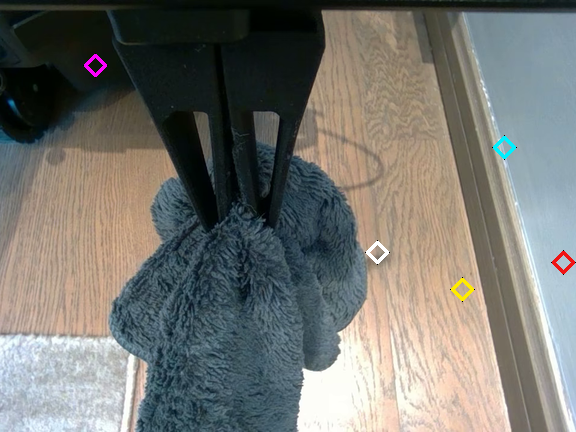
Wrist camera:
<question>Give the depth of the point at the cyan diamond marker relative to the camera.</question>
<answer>Approximately 467 millimetres</answer>
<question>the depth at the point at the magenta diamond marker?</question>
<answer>Approximately 471 millimetres</answer>
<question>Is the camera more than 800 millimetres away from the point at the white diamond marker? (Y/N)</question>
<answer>N</answer>
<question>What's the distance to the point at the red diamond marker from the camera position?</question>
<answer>Approximately 372 millimetres</answer>
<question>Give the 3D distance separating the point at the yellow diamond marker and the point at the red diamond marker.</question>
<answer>Approximately 123 millimetres</answer>
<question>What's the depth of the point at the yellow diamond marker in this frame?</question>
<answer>Approximately 477 millimetres</answer>
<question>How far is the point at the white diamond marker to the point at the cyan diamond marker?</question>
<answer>Approximately 193 millimetres</answer>
